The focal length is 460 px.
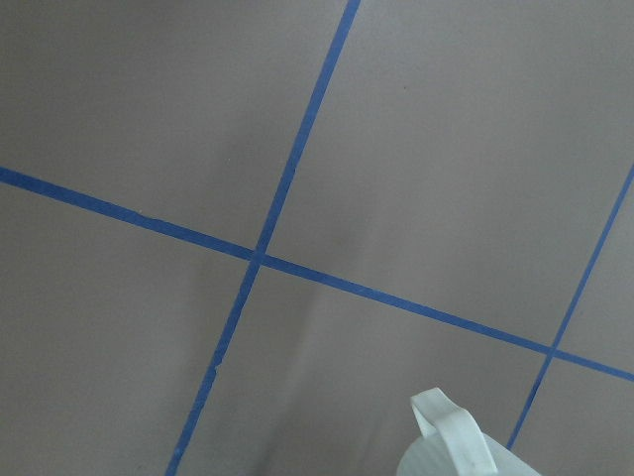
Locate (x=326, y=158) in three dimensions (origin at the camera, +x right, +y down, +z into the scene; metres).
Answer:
(0.008, -0.071, 0.395)

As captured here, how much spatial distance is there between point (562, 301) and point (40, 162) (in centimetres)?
54.6

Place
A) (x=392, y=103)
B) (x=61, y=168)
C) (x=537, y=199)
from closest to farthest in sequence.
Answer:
(x=61, y=168) < (x=392, y=103) < (x=537, y=199)

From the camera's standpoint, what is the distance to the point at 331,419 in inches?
17.88

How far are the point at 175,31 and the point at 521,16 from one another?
0.322 metres

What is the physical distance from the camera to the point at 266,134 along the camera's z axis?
372 millimetres

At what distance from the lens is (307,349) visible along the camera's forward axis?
428mm

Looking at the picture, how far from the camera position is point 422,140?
1.401ft

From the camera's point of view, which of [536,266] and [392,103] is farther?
[536,266]

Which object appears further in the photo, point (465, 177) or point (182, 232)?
point (465, 177)

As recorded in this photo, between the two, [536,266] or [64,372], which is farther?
[536,266]

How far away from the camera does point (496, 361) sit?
52.3 cm

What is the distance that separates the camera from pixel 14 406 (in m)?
0.343

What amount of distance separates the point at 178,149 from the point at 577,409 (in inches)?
22.97

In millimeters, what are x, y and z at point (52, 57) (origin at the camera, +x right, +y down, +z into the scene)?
(-178, -123, 307)

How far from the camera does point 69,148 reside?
1.058 feet

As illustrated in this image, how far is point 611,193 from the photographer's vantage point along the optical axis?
21.13 inches

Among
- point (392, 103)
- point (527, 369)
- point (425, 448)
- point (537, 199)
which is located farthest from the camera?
point (527, 369)

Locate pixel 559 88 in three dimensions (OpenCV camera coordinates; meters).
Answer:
(0.250, -0.157, 0.475)

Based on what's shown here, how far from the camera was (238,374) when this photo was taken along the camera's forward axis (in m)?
0.406

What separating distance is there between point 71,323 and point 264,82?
0.236m

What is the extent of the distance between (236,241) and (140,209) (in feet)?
0.256

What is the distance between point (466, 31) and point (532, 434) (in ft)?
1.571
